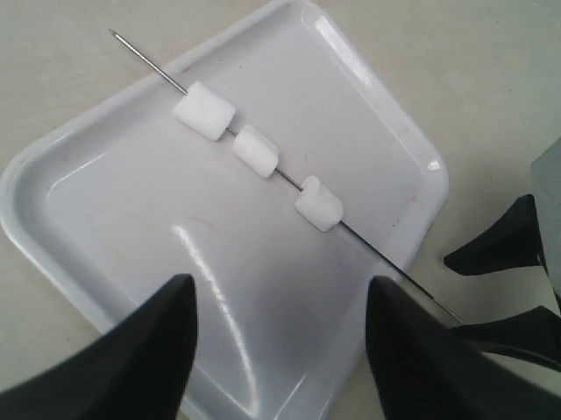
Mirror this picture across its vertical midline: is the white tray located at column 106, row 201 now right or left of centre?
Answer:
Right
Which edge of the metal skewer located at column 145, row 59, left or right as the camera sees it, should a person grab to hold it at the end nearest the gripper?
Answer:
Right
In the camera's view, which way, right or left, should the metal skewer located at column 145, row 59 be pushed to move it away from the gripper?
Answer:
Left
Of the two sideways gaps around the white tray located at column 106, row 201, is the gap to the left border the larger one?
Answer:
No
